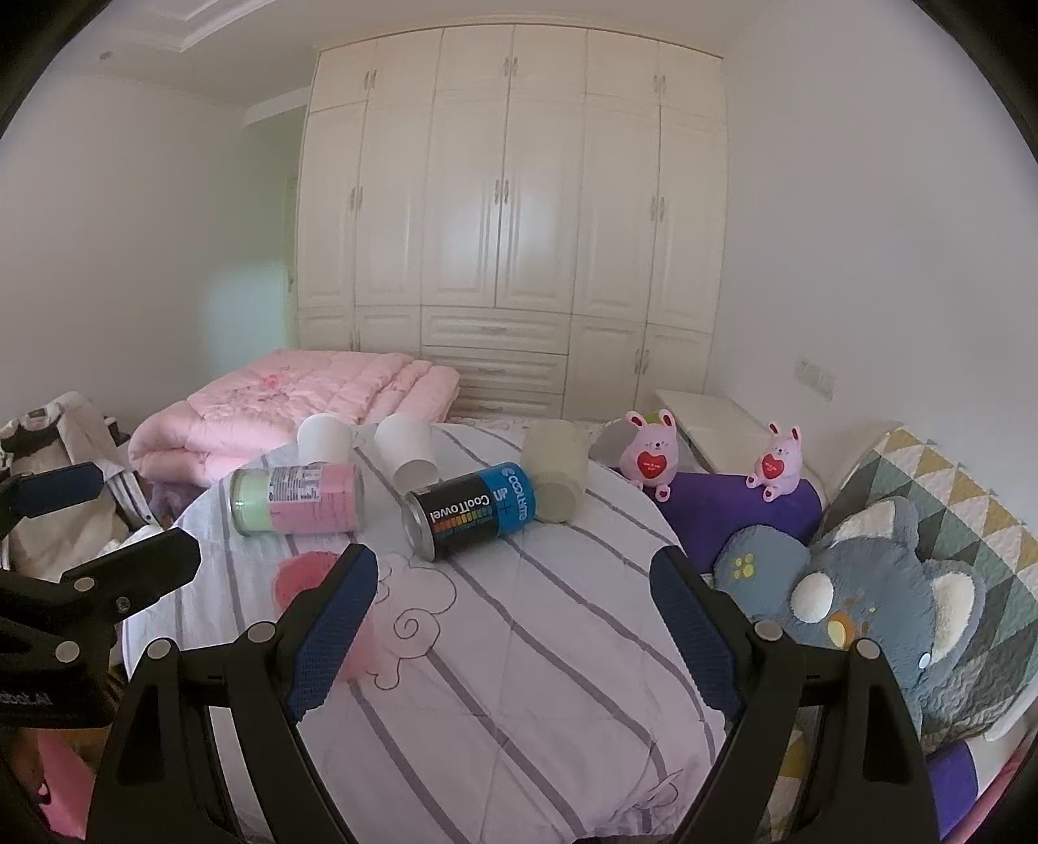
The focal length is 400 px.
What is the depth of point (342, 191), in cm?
173.8
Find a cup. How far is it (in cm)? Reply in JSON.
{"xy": [401, 437], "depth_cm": 43.1}
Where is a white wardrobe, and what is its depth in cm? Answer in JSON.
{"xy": [513, 197], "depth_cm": 173.9}
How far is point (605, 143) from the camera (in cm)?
156.7
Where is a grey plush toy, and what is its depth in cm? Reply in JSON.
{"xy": [830, 587], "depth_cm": 48.0}
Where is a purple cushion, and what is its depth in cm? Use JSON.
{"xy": [708, 508], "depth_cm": 72.8}
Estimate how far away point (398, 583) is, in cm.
30.7
